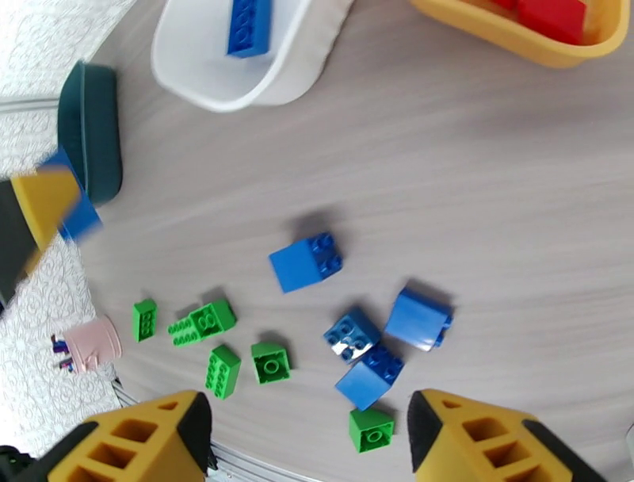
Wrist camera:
(1) To drag a cursor across this photo from the blue brick at (x=353, y=335) to the green brick at (x=223, y=369), which way would you move the mouse, right or left? Answer in JSON.
Solution: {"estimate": "left"}
(2) With x increasing rightward in the image, would sorting the list [the blue brick at (x=353, y=335), the green brick at (x=223, y=369)] by ascending x leave it unchanged? Answer in JSON.
Solution: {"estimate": "no"}
